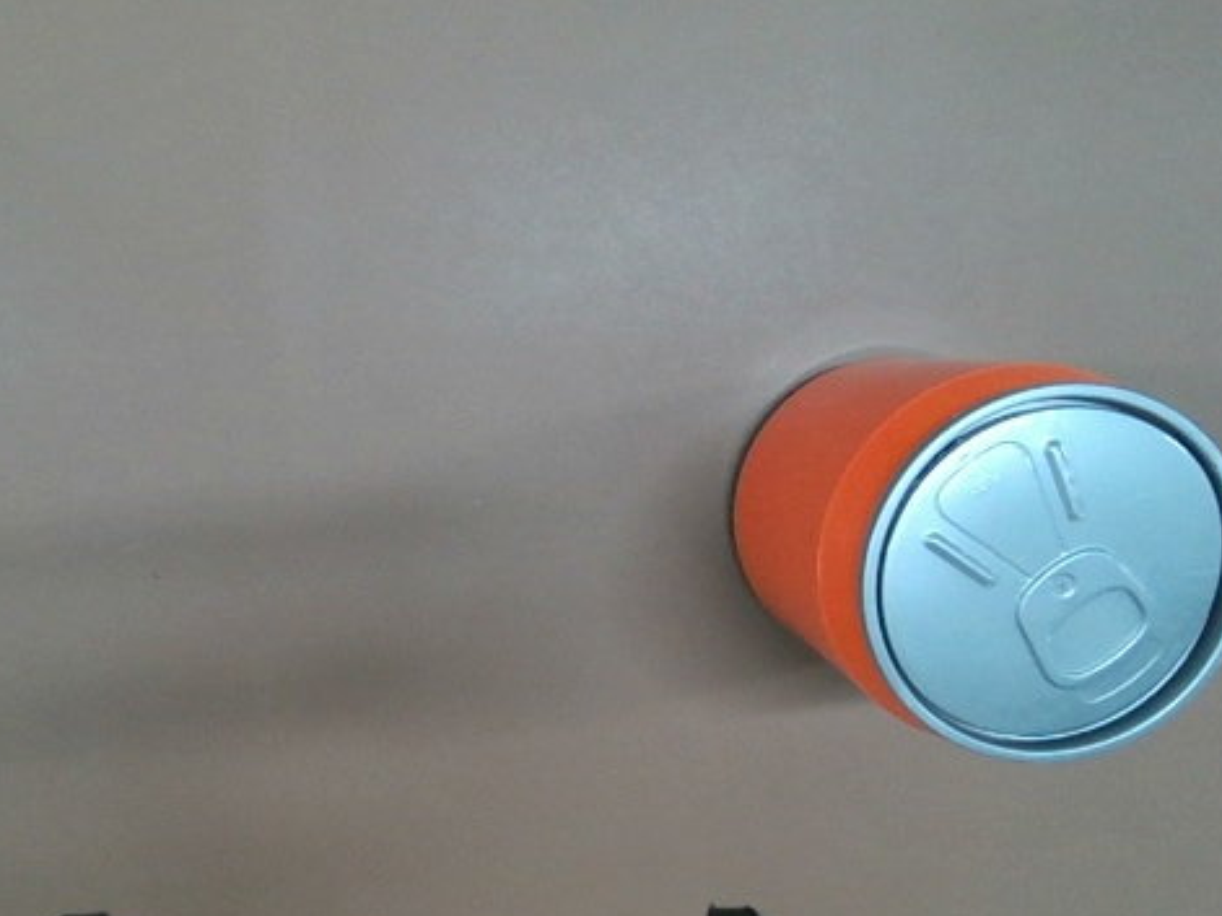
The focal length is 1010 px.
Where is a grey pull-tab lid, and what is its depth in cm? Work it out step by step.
Location: (1062, 554)
Edges: (917, 712), (1198, 432)
Size in the image = √((1198 - 917)² + (712 - 432)²) = 397 px
Real size ≈ 16.3 cm
Distance = focal length × real size / size in the image = 1010 × 16.3 / 397 = 41.5 cm
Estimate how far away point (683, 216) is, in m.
0.585
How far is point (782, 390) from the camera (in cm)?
60.6
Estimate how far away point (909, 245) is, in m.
0.587
